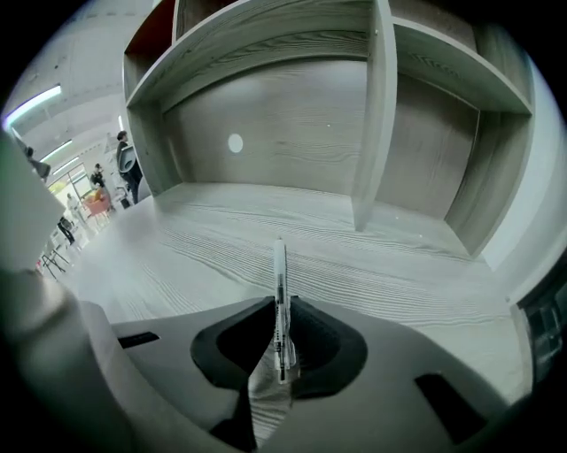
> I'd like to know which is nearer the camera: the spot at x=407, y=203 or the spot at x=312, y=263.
The spot at x=312, y=263.
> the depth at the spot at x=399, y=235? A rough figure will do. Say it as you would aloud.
Seventeen centimetres.
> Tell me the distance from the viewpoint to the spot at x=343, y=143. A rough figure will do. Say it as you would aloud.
Twenty-two centimetres.
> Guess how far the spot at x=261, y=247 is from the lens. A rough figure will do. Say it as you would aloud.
Seventeen centimetres.
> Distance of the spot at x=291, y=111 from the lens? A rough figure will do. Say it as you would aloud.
Twenty-one centimetres.
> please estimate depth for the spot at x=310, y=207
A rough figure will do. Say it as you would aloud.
Twenty-four centimetres.
